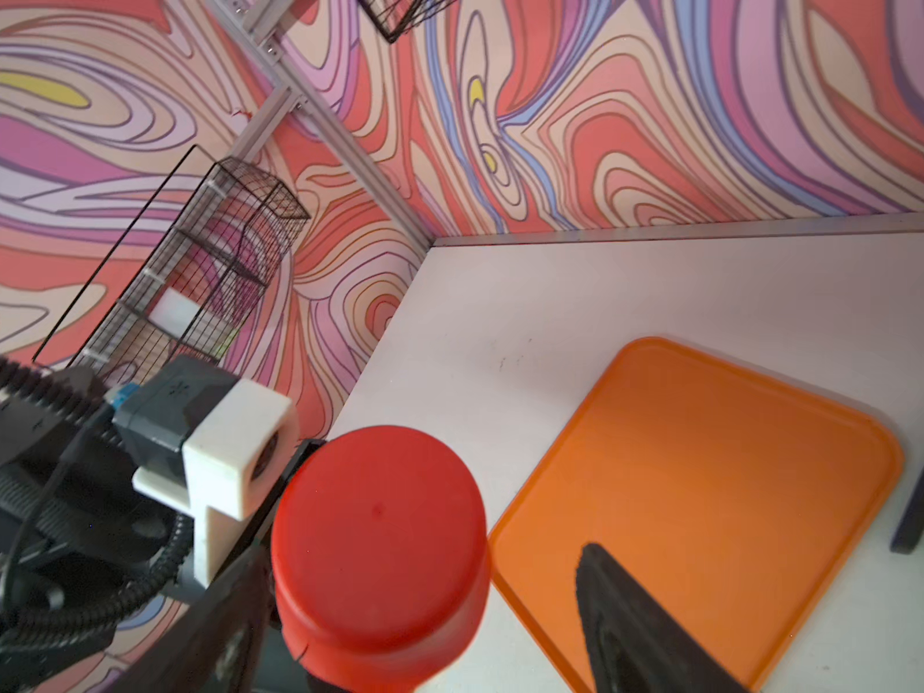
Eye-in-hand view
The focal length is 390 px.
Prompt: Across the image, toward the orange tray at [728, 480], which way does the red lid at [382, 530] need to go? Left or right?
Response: Right.

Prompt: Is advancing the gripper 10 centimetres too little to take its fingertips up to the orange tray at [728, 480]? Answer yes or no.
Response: Yes.

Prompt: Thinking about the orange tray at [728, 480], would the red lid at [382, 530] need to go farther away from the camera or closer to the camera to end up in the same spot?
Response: Farther.

